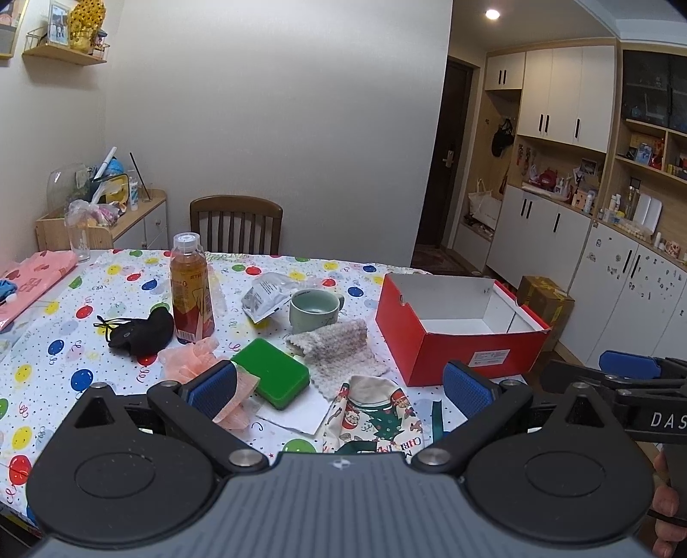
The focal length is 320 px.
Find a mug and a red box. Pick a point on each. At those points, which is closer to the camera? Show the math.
Mug: at (304, 314), depth ≈ 53.3 cm
Red box: at (433, 320), depth ≈ 69.7 cm
Compare the depths: 53.3 < 69.7
Closer to the camera: mug
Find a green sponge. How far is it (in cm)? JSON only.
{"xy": [282, 376], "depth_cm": 43.9}
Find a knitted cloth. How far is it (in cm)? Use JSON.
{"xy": [337, 353], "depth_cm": 51.3}
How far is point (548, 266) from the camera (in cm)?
205.4
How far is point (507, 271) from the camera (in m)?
2.533
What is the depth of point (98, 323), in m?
0.511
